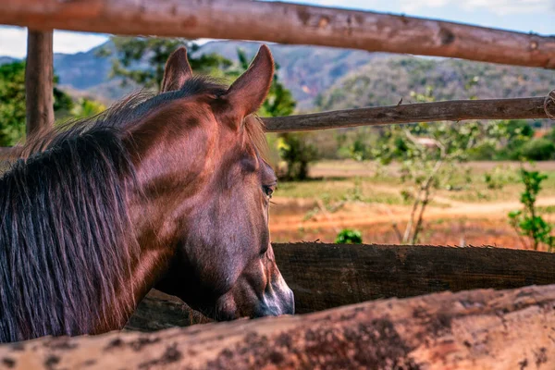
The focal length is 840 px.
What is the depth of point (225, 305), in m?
3.60
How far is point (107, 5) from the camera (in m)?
2.88
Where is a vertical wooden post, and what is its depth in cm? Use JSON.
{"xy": [39, 80], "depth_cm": 473.9}
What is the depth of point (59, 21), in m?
2.87
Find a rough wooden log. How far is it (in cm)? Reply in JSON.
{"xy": [416, 114], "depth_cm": 425.3}
